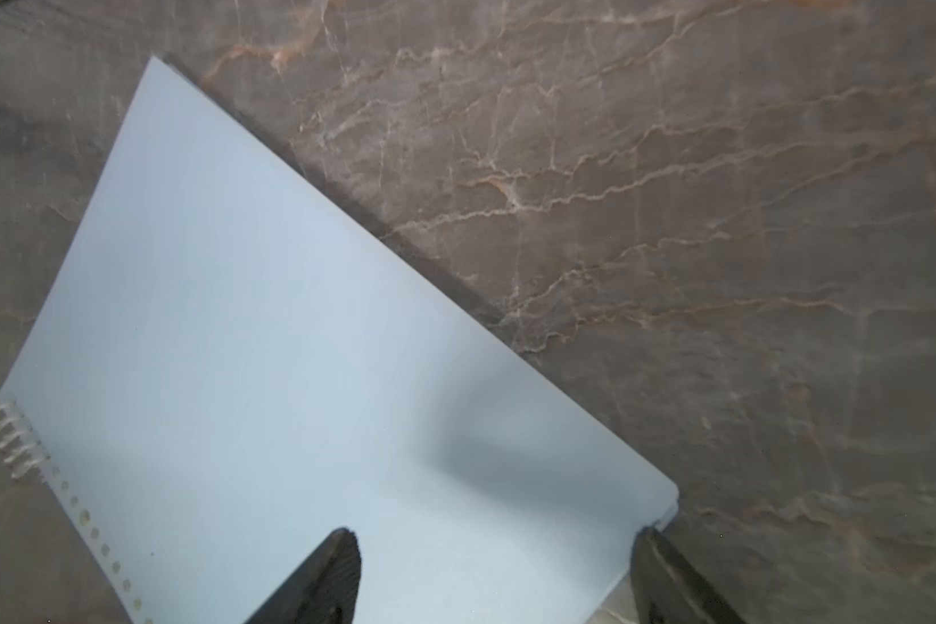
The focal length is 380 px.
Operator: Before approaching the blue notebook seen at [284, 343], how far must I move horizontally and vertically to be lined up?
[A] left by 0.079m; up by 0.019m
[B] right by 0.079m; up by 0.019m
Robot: [A] left by 0.079m; up by 0.019m
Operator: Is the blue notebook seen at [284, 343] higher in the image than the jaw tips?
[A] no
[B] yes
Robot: [B] yes
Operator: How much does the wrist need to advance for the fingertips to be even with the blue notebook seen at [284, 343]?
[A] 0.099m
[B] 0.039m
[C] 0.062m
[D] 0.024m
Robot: [C] 0.062m
